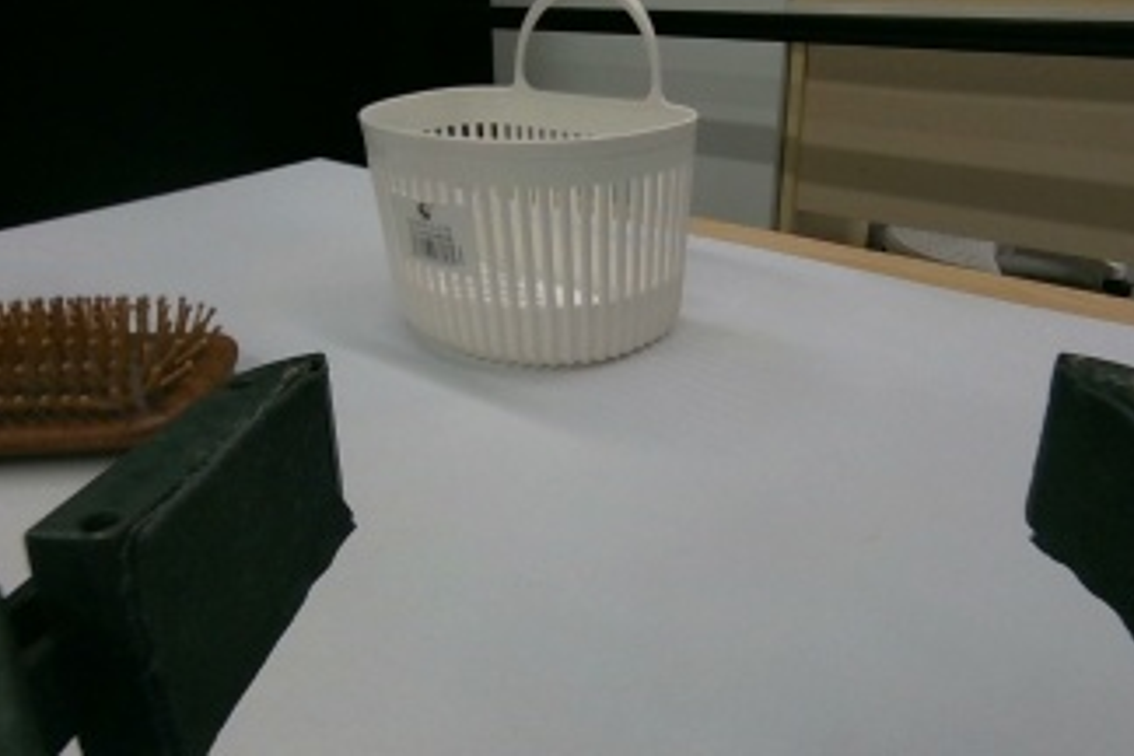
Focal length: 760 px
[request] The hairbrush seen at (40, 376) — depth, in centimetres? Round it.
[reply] ~27cm
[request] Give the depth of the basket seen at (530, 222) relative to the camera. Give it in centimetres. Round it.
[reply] ~30cm
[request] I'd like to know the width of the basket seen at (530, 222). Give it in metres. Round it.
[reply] ~0.14m
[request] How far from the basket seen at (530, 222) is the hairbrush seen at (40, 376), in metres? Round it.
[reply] ~0.18m
